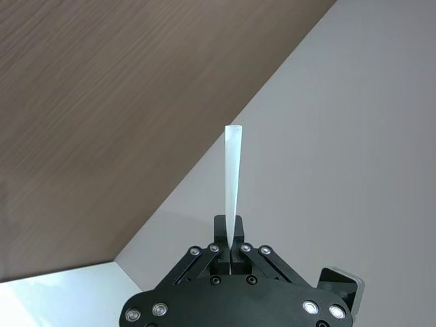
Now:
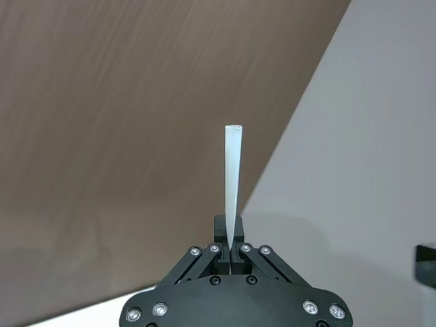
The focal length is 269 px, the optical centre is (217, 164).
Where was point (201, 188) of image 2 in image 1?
[123, 175]
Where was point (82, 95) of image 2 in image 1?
[10, 22]
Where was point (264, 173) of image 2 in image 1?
[188, 174]
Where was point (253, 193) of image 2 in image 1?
[173, 192]
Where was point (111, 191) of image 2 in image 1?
[15, 154]
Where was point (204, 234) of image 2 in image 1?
[111, 225]
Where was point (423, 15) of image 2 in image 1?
[351, 75]
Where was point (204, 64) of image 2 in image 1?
[165, 45]
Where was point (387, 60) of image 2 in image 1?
[318, 102]
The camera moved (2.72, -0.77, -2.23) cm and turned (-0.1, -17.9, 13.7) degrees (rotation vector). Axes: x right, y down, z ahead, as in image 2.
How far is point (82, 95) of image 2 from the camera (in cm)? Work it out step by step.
In image 1: (10, 22)
Lens distortion: small
Corrected for the turn = (10, 22) rotated by (0.1, 17.9, -13.7) degrees = (99, 81)
Disparity in x = 99 − 82 = 17 px
Pixels from centre = 99 − 217 = -118 px
Depth = (focal length × move right − pixels from centre × move ahead) / disparity = (269 × 2.72 − (-118) × (-2.23)) / 17 = (731.68 − 263.14) / 17 = 468.54 / 17 = 27.6 cm
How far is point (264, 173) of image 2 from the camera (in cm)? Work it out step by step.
In image 1: (188, 174)
Lens distortion: small
Corrected for the turn = (188, 174) rotated by (0.1, 17.9, -13.7) degrees = (275, 170)
Disparity in x = 275 − 264 = 11 px
Pixels from centre = 275 − 217 = 58 px
Depth = (focal length × move right − pixels from centre × move ahead) / disparity = (269 × 2.72 − 58 × (-2.23)) / 11 = (731.68 − (-129.34)) / 11 = 861.02 / 11 = 78.3 cm
